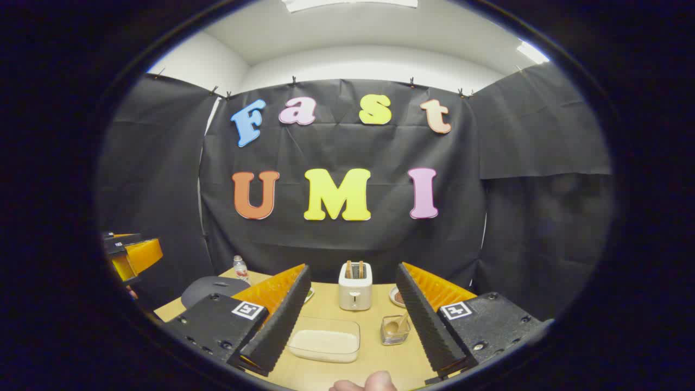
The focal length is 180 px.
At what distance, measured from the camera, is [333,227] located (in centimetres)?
93.3

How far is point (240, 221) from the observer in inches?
35.38

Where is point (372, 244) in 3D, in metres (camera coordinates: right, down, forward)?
(0.124, 0.279, 0.925)

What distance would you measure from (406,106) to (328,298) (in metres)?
1.373

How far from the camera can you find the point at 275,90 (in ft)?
3.073

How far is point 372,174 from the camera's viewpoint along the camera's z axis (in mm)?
966

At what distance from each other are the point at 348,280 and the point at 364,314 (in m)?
0.186

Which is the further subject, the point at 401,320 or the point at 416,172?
the point at 416,172

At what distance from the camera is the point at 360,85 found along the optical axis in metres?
1.004

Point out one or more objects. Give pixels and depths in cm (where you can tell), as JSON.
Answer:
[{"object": "rice cooker", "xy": [212, 285]}, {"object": "white toaster", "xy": [354, 285], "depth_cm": 56.3}, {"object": "chopstick holder", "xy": [395, 331]}]

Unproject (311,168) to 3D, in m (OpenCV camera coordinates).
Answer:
(-0.216, -0.204, 0.956)

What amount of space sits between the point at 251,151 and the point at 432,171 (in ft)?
3.653

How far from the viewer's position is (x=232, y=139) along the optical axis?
2.941ft

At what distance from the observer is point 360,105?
992mm

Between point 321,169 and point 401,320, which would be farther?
point 321,169

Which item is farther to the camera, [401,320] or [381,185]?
[381,185]

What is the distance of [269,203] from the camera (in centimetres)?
92.5

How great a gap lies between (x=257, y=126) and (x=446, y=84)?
1.603 metres
